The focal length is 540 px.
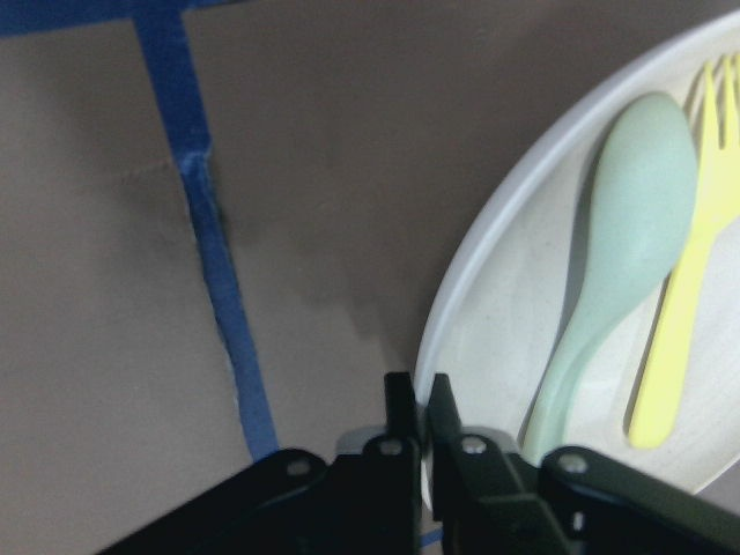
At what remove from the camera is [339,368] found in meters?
0.186

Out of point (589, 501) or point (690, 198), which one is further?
point (690, 198)

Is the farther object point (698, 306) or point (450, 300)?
point (698, 306)

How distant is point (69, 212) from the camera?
0.428 feet

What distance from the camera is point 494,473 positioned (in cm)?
10.2

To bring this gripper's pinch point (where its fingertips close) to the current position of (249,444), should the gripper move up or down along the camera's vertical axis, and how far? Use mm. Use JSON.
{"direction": "down", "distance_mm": 20}

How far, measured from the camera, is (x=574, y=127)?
0.154 m

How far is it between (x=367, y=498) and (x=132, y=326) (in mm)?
93

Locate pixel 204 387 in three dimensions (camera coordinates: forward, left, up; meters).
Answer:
(0.169, 0.055, -0.035)

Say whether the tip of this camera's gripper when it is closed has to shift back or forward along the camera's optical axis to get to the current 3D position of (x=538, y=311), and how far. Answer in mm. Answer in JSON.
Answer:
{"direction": "forward", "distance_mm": 22}

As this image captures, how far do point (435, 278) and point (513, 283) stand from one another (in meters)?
0.026

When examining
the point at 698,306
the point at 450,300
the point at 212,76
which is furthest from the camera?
the point at 698,306

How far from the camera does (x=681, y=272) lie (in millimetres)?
190

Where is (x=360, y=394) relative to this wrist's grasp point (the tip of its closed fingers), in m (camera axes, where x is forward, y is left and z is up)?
(0.036, 0.018, -0.004)

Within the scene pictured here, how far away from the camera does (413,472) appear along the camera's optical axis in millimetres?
105

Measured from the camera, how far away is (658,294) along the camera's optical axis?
196 millimetres

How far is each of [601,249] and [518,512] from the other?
0.346 ft

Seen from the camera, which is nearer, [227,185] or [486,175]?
[227,185]

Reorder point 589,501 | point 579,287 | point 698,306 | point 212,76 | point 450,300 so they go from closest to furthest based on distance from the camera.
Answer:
point 589,501 → point 212,76 → point 450,300 → point 579,287 → point 698,306

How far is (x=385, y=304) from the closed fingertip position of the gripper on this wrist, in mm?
37

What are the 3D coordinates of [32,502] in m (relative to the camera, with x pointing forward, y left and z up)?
(0.165, 0.106, -0.070)

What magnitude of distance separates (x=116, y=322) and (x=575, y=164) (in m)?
0.138

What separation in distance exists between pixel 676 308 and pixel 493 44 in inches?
4.67

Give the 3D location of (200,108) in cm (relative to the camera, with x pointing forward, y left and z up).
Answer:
(13.0, 4.3, 4.0)

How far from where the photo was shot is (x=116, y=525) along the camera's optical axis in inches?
7.15

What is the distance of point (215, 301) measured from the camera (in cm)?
15.6

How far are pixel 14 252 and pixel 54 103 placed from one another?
38 mm
